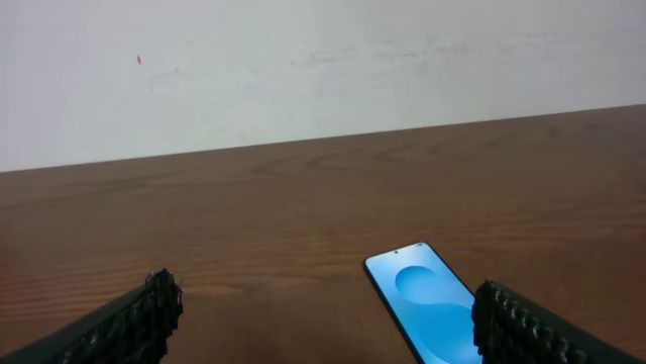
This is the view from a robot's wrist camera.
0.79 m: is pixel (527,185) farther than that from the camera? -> nope
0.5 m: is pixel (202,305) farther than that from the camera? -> nope
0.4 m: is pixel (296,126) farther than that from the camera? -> yep
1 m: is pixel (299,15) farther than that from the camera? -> nope
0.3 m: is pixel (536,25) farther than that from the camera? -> yep
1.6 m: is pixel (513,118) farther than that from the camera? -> nope
